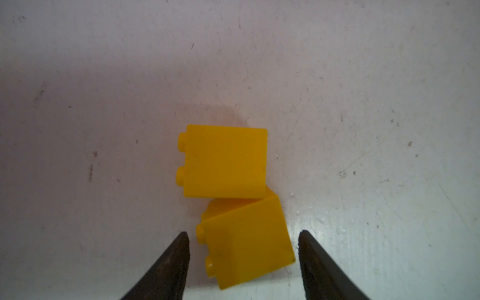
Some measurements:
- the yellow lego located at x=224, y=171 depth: 3 inches
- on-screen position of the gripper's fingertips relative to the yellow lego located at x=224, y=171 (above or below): below
